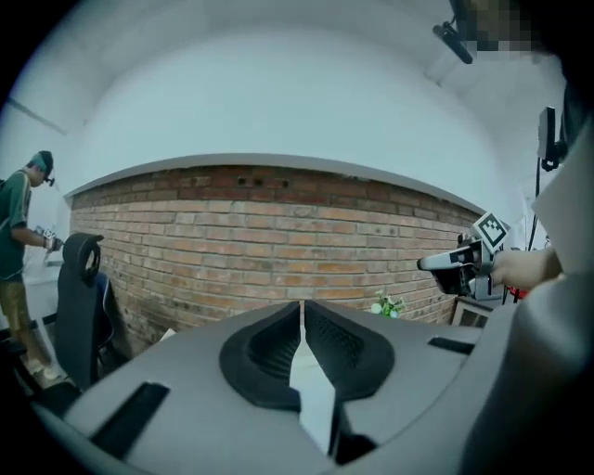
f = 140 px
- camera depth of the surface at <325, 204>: 60.3 centimeters.
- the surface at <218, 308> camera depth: 54.3 centimeters.
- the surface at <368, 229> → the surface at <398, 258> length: 23.7 centimeters.
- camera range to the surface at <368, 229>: 62.0 centimeters.
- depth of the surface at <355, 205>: 61.7 centimeters.
